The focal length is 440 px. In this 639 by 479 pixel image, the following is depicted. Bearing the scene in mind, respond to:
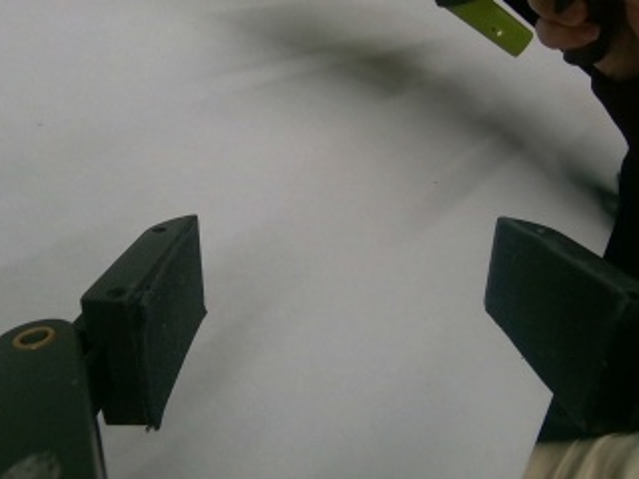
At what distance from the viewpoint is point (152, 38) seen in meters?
0.216

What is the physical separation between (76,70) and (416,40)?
26.1 cm

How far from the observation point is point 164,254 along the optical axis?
78 mm

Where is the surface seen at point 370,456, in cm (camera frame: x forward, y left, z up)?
(15.5, -1.8, -7.8)

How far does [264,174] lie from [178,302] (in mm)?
126

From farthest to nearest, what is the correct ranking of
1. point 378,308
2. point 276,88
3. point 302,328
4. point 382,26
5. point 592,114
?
1. point 592,114
2. point 382,26
3. point 276,88
4. point 378,308
5. point 302,328

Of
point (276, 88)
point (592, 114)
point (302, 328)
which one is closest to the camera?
point (302, 328)

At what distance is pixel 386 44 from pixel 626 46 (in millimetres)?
153

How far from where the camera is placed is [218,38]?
239 mm

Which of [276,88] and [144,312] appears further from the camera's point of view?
[276,88]

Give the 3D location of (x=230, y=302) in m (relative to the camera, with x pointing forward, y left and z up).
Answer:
(0.161, 0.033, -0.024)

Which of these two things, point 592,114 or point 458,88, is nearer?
point 458,88

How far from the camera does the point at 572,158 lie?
14.31 inches

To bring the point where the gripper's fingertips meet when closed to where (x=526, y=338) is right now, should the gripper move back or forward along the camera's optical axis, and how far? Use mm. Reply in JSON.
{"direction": "back", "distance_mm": 20}

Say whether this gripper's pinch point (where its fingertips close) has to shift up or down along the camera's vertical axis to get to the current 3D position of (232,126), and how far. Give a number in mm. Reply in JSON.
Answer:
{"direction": "up", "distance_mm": 57}

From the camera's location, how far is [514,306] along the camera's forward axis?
95 mm

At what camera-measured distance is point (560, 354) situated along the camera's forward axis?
0.270 ft

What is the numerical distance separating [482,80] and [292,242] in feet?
0.869

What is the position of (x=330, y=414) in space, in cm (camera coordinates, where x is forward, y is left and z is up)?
(15.7, -0.4, -6.3)

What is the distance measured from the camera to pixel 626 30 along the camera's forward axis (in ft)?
0.903

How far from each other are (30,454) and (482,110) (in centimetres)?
35.3

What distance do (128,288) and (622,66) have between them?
0.346 meters

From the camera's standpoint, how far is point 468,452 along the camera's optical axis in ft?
0.575

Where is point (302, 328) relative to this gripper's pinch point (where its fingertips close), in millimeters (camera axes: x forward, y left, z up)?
(57, 12, -33)

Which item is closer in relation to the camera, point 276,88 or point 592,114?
point 276,88

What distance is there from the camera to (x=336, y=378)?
16.5 centimetres

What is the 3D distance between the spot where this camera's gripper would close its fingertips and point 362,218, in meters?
0.107
